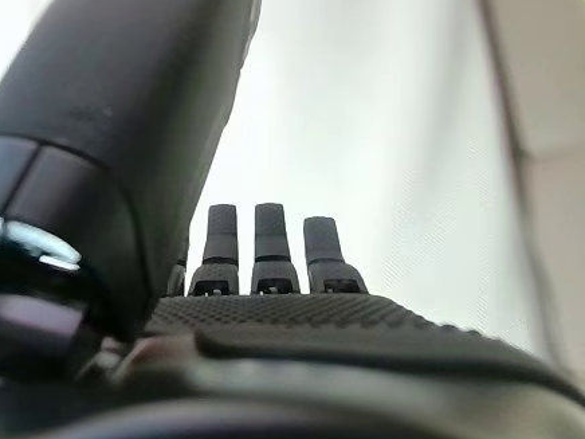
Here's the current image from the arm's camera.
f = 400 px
Which is nearest the camera out of the spot at pixel (582, 108) and the spot at pixel (306, 27)? Tell me briefly.
Answer: The spot at pixel (306, 27), it seems.
From this vantage point, how far off is the spot at pixel (432, 220)? No need to be exact. Tell me briefly.
Answer: Approximately 410 mm.
I want to know how far the spot at pixel (424, 0) is from the camera. No need to be exact. Tell me briefly.
Answer: 403 mm from the camera.
Give the depth of the spot at pixel (281, 130) relative to the camera. No need to be exact. Tell me briefly.
Answer: The spot at pixel (281, 130) sits about 414 mm away.
Determine the distance from the spot at pixel (310, 168) to the spot at pixel (424, 0). No need to be exact. Tell me briefly.
Answer: Approximately 187 mm.
Distance of the spot at pixel (493, 266) from the lens? No need to be exact. Tell me briefly.
Answer: It's 427 mm away.
